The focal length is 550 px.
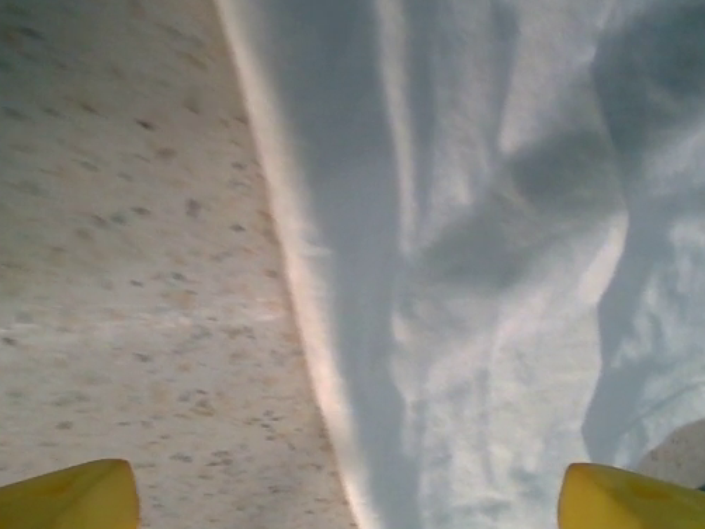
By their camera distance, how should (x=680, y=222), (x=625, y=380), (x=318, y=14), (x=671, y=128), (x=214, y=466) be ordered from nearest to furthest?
(x=318, y=14) < (x=214, y=466) < (x=671, y=128) < (x=680, y=222) < (x=625, y=380)

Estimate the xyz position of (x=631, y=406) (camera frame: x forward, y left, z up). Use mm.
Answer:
(271, -139, -71)

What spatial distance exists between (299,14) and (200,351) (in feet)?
0.290

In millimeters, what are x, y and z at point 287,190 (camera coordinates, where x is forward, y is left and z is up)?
(142, 17, 19)

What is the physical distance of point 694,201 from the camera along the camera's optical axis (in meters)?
0.232

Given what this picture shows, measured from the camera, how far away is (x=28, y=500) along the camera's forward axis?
7.2 cm

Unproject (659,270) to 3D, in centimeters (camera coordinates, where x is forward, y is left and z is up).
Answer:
(23.8, -13.3, -0.3)

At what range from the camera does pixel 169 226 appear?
0.131 meters

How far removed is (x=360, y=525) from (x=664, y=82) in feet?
0.639

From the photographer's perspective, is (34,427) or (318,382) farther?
(318,382)

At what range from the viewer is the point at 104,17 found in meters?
0.110

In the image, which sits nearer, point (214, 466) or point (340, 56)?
point (340, 56)

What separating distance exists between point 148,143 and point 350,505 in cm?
14.6

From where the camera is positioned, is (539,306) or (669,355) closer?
(539,306)

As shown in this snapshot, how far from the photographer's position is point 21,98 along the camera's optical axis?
108 mm

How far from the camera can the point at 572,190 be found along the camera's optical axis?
7.62 inches

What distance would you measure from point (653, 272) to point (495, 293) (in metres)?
0.091

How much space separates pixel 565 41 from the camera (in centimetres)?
16.8

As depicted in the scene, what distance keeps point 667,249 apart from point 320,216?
0.548 ft

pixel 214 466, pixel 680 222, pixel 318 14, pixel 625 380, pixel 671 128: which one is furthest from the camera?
pixel 625 380

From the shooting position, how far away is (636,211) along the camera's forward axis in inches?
8.50

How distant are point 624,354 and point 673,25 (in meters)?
0.137

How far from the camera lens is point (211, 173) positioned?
0.431ft
